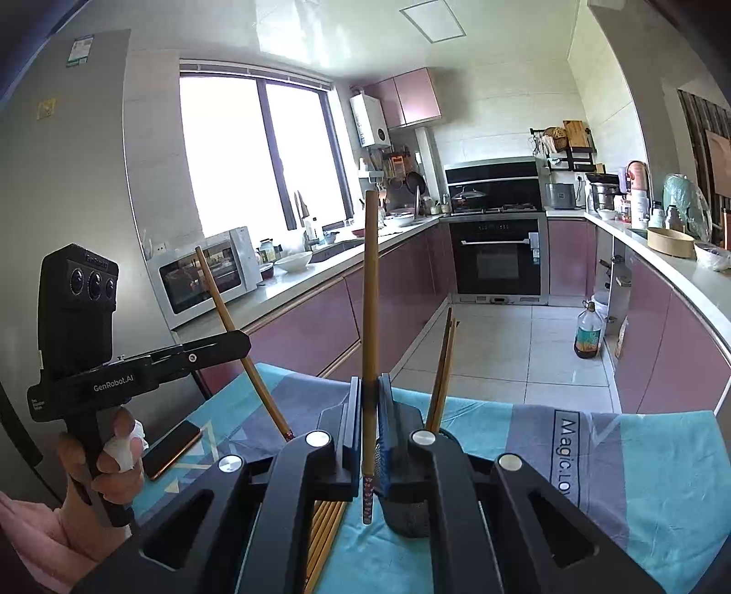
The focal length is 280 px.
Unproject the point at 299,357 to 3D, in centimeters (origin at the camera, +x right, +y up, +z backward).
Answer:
(-24.2, -14.8, -98.1)

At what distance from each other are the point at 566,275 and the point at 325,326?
1939 mm

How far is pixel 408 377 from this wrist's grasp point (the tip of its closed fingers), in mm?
1590

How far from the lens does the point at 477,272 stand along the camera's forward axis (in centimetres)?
225.5

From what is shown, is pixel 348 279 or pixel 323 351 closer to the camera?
pixel 323 351

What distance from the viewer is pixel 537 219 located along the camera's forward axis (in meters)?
1.773

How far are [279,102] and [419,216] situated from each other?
1561 millimetres

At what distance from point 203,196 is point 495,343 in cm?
201.0

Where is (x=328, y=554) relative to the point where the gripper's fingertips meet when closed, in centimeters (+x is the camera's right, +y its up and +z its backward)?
(-4.1, -21.3, -8.3)

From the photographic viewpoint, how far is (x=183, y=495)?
0.158ft

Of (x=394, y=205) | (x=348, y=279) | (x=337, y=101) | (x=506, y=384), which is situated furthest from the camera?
(x=394, y=205)

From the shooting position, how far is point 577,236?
1642 mm

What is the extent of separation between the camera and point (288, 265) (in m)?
1.211

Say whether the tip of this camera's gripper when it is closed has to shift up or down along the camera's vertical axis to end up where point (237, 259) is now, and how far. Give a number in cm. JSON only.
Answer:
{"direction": "up", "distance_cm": 23.5}

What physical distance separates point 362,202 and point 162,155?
5.203 feet

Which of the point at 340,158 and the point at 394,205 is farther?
the point at 394,205

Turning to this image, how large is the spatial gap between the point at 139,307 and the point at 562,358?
6.392 ft

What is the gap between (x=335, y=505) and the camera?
272 mm

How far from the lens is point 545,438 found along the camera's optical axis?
0.910 feet

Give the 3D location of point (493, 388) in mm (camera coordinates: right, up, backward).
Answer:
(685, -391, -1382)

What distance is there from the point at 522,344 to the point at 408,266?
3.060ft

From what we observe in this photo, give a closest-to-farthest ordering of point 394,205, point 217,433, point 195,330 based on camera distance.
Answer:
point 217,433 → point 195,330 → point 394,205

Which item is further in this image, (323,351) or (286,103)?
(286,103)

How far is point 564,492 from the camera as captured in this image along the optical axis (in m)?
0.200

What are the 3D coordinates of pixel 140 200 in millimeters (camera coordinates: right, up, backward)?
(-970, 497, -832)

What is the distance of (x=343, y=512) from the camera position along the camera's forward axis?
0.263 m

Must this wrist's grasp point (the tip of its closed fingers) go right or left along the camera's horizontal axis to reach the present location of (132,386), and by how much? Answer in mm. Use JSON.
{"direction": "left", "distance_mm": 112}
